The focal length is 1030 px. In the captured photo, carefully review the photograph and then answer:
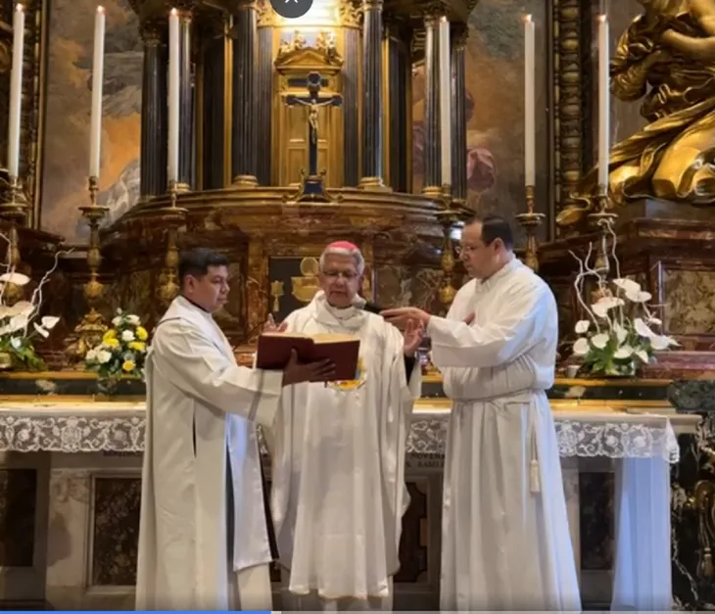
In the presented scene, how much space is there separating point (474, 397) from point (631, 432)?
862mm

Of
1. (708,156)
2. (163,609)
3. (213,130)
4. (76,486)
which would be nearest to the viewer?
(163,609)

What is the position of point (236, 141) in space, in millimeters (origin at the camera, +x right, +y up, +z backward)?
(-878, 1201, -7449)

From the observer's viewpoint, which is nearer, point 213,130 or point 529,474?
point 529,474

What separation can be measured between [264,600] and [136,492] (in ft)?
4.22

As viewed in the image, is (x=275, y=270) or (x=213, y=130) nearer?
(x=275, y=270)

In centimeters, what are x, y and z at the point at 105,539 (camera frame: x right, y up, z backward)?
(-128, -118, -522)

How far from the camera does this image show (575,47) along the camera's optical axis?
949 cm

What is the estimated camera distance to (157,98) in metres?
8.11

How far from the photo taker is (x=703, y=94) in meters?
6.60

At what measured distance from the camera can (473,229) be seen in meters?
4.52

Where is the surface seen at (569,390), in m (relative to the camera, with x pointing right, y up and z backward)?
(1.11, -0.44, -5.39)

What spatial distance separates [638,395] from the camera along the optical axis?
531cm

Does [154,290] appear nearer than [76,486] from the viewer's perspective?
No

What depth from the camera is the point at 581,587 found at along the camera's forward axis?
5379mm

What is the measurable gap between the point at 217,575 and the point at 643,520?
215 centimetres

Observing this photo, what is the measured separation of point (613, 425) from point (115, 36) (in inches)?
270

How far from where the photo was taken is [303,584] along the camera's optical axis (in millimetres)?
4375

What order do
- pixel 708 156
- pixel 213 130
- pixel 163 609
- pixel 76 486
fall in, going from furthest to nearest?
pixel 213 130, pixel 708 156, pixel 76 486, pixel 163 609

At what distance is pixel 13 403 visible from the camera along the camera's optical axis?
5.11m

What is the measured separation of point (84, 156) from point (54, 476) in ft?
16.7

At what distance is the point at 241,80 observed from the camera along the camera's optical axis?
7508 mm

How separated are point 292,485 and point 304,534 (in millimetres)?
229
